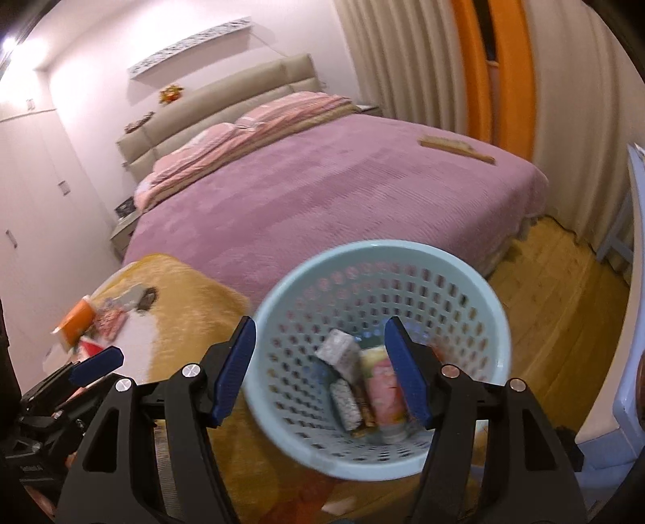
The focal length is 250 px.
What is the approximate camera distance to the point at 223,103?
1655mm

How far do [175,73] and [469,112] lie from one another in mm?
2386

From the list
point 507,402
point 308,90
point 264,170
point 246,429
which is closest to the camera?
point 507,402

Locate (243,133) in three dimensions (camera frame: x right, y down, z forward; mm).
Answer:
(-527, -855, 1429)

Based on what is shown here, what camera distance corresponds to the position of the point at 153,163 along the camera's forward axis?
5.234 ft

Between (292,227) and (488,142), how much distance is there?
4.911ft

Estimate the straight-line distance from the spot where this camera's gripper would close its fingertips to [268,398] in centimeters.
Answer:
13.6

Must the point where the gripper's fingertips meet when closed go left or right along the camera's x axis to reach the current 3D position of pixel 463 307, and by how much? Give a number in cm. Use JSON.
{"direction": "right", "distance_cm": 16.5}

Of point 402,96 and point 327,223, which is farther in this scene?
point 402,96

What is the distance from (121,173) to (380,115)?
2.565 meters

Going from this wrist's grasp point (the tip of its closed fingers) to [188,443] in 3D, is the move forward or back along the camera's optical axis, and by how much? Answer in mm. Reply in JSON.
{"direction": "back", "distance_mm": 84}

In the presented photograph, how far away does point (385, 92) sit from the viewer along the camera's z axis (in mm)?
1811

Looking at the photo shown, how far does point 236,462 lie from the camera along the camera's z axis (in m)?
0.169

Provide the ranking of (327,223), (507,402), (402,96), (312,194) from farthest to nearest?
(402,96), (312,194), (327,223), (507,402)

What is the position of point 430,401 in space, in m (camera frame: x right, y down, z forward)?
(0.035, 0.045, 0.067)

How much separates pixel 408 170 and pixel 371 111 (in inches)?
67.77

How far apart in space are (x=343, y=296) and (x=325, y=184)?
581 millimetres

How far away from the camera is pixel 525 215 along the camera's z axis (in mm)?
777

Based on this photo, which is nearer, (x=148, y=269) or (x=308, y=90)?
(x=148, y=269)

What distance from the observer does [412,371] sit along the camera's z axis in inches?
3.27

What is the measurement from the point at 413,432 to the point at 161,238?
112.5 centimetres

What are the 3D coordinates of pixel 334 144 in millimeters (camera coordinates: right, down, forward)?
(59, -582, 1136)

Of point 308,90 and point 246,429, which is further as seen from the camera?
point 308,90

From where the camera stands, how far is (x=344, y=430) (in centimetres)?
32.4

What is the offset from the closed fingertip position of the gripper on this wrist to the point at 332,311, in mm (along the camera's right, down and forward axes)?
(13, 35, 228)

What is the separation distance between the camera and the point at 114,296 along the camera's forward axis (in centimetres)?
35.3

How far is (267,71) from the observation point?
5.452 feet
